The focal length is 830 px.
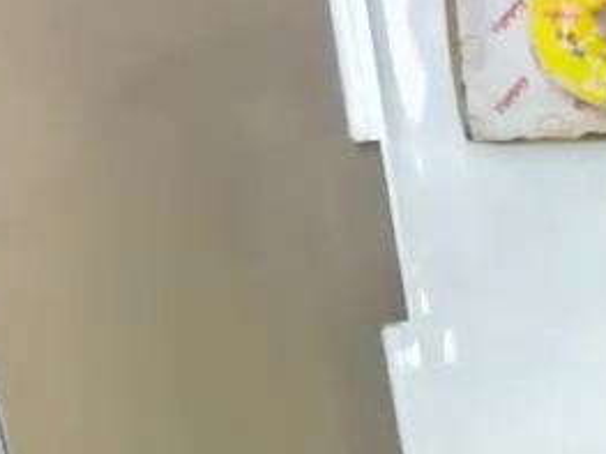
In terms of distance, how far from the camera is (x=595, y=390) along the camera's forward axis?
1.456ft

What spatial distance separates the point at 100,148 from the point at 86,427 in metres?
0.170

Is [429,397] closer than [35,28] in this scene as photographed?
Yes

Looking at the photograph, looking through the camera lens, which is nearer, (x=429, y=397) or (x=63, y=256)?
(x=429, y=397)

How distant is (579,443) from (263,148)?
0.247 metres

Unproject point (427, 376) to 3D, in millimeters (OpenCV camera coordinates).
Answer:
(67, 82, 448)

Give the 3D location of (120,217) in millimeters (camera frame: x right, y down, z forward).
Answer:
(-109, -7, 492)

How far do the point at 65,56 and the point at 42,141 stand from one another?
0.053 metres

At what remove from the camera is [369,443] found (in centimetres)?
47.6

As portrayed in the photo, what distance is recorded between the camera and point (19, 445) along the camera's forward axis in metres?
0.512

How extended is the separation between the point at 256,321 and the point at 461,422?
0.431 ft

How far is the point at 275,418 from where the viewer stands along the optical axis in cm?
48.4

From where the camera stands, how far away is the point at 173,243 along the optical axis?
19.20 inches

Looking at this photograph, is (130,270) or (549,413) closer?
(549,413)

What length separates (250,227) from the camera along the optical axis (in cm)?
48.0

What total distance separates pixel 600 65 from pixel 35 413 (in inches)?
15.52

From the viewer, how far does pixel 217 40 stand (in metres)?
0.476

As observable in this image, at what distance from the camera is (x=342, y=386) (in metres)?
0.477

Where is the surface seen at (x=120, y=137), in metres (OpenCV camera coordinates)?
(-0.109, -0.054, 0.489)

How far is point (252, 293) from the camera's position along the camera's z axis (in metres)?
0.482

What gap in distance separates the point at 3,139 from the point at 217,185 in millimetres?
144
